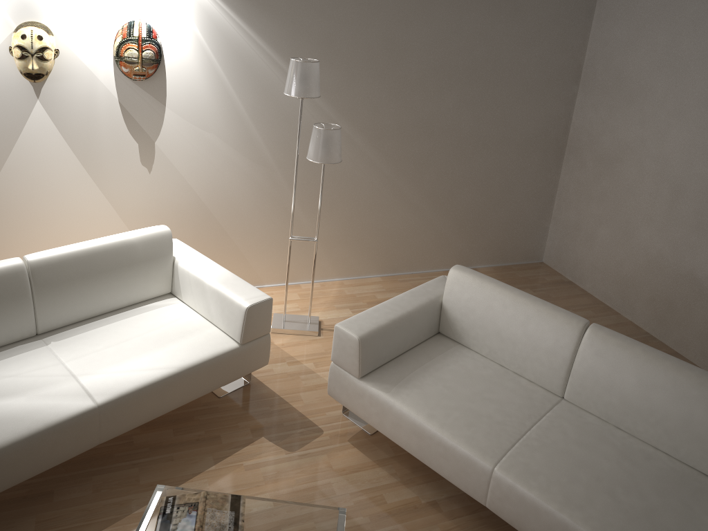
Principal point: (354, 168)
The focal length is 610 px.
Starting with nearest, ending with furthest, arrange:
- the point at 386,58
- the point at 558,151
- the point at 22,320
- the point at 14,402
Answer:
the point at 14,402 < the point at 22,320 < the point at 386,58 < the point at 558,151

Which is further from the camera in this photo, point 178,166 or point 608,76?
point 608,76

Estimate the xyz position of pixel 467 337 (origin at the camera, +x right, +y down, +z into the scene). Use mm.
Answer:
(570, 848, 3036)

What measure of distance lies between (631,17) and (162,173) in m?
3.39

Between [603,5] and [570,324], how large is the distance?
279 centimetres

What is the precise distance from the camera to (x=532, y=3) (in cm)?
439

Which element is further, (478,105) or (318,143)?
(478,105)

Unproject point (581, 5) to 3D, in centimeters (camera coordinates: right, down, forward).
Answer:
(171, -123, 456)

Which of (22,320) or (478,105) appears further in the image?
(478,105)

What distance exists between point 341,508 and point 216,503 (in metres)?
0.45

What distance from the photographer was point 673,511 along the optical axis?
7.08ft

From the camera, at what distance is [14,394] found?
7.80 feet

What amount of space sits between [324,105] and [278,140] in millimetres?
379

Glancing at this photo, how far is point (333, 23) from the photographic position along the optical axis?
3.87m

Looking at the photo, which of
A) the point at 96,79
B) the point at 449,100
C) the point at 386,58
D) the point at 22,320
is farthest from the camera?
the point at 449,100

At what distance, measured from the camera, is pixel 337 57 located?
3.95m

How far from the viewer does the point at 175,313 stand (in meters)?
3.07

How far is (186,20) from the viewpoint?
3.53 m

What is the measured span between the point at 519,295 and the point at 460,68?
194 cm

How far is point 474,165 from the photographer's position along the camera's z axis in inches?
182

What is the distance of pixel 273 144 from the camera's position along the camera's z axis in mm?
3966

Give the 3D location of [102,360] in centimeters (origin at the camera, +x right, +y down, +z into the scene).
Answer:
(-110, 84, 264)

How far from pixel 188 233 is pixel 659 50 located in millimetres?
3371
